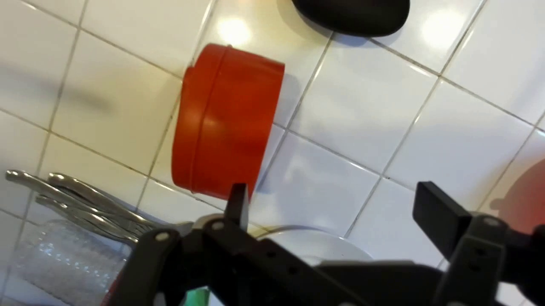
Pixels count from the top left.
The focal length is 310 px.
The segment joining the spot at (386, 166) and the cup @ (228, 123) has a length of 0.189 metres.
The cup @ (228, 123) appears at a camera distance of 0.214 metres.
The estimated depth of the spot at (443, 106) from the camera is 0.308 metres.
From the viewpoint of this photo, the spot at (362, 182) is 0.331 metres away.
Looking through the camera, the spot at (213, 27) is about 0.298 metres away.
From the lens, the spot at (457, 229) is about 0.124 metres away.
